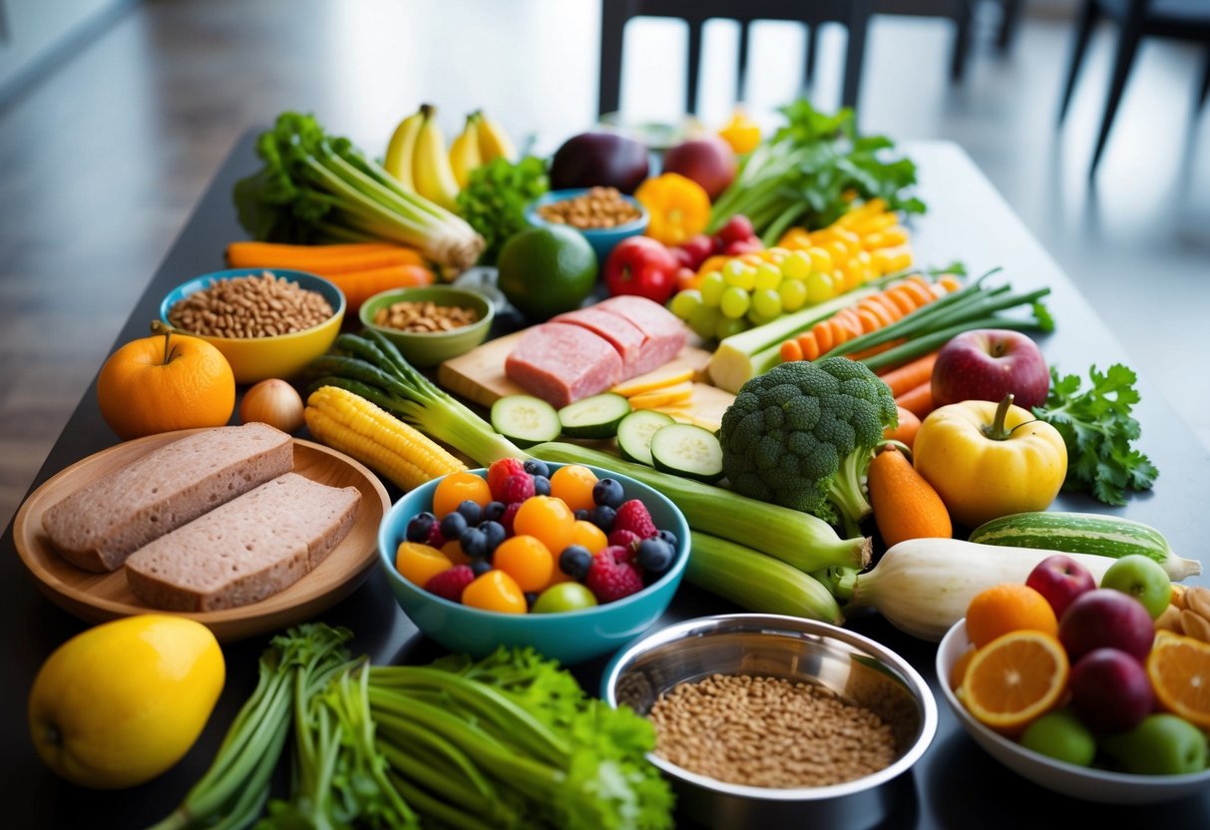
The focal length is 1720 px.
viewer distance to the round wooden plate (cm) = 107
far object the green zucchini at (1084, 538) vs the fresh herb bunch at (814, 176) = fresh herb bunch
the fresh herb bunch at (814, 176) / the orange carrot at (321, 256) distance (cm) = 53
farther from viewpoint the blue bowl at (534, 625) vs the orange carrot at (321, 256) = orange carrot
